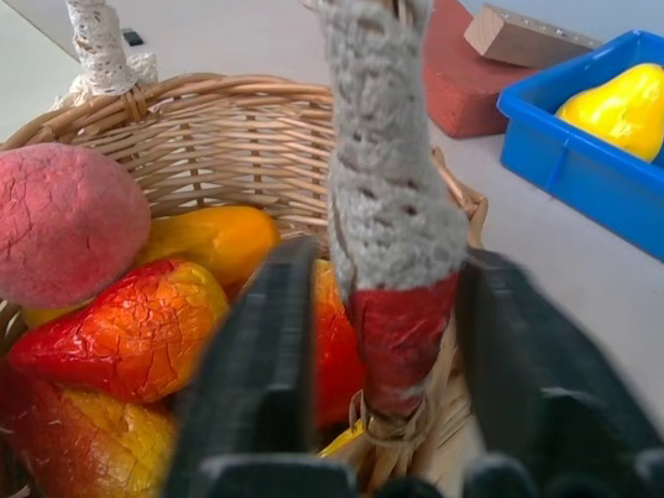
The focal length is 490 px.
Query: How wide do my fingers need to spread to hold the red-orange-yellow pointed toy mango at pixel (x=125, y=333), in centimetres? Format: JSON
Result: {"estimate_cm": 4.0}
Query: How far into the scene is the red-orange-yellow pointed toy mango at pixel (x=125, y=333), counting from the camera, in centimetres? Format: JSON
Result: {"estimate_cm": 15.4}
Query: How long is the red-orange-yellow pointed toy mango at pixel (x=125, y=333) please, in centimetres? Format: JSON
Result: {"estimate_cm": 5.9}
